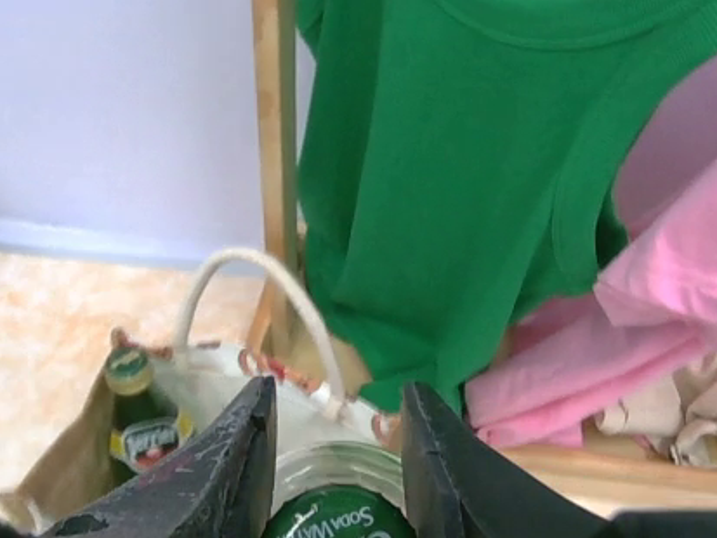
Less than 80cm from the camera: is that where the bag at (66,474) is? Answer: yes
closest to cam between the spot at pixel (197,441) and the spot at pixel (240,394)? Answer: The spot at pixel (197,441) is nearer the lens.
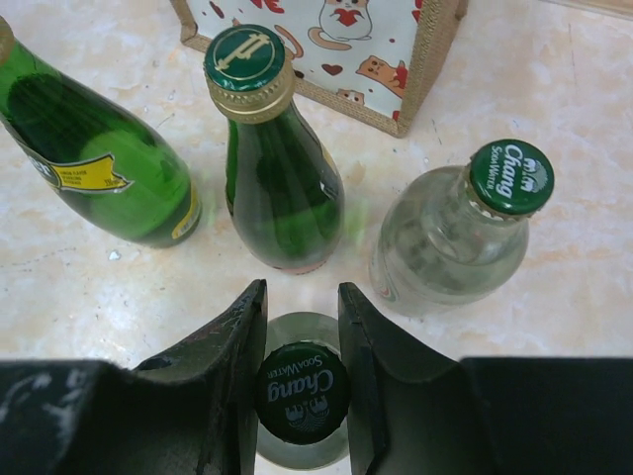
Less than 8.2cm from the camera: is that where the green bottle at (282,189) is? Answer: no
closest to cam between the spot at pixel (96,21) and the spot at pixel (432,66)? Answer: The spot at pixel (432,66) is nearer the lens.
